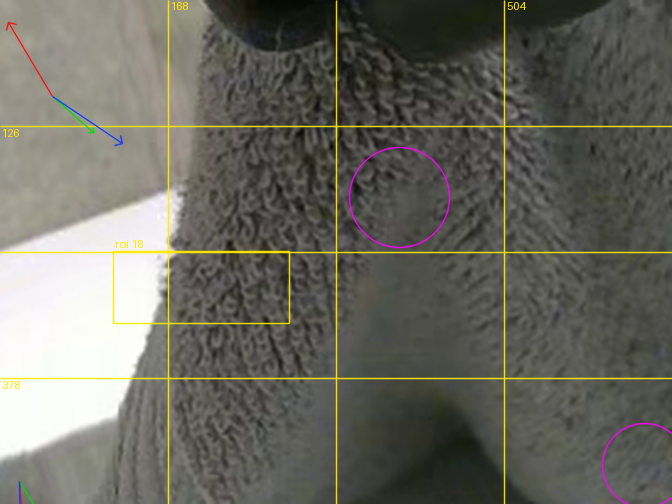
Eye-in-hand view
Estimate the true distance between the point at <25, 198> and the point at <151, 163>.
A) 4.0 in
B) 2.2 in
A

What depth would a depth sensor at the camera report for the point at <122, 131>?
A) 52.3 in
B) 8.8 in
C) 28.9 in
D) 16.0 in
C

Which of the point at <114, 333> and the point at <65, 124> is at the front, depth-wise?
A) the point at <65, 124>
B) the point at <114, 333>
B

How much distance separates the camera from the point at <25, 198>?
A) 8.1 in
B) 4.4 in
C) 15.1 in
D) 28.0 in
D

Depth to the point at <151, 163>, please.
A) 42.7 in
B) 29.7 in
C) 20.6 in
B

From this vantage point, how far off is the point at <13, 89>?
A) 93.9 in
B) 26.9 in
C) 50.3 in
B

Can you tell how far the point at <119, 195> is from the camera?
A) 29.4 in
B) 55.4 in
A

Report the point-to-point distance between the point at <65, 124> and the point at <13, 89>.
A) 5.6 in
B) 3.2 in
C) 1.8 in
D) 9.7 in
C

